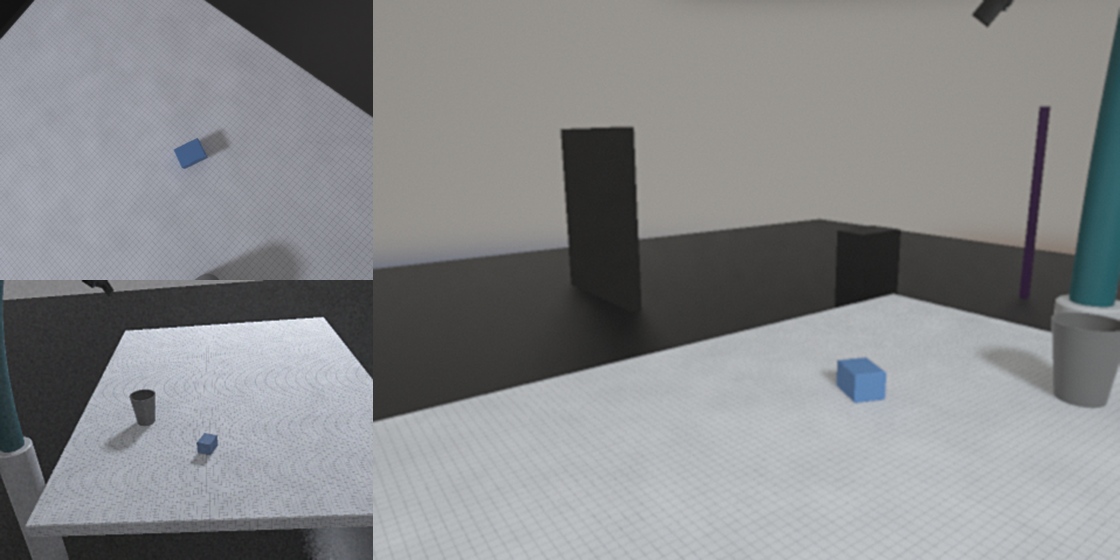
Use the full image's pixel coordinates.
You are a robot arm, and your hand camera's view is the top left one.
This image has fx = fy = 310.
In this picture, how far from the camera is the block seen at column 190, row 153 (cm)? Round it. 49
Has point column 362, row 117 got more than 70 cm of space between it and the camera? No.
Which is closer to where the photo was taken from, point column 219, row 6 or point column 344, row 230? point column 344, row 230
